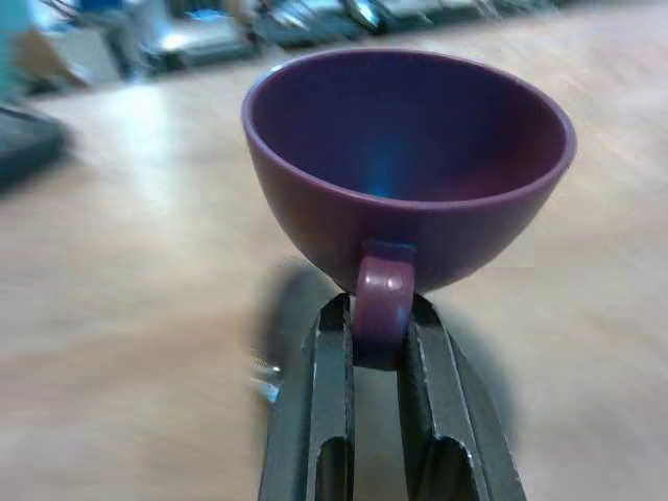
what is distance of the point at (616, 446) to the camera
I need it in mm.

About 146 millimetres

Which one's further back, the point at (70, 164) or the purple cup at (406, 168)?

The point at (70, 164)

Please tell me the depth of the point at (20, 141) as seen from the camera. I need it in mm.

About 340 millimetres

How far away does the point at (118, 297) sit from the point where this was shot? I need it in mm.

About 234 millimetres

distance camera the point at (571, 363)
I need it in mm.

About 172 millimetres

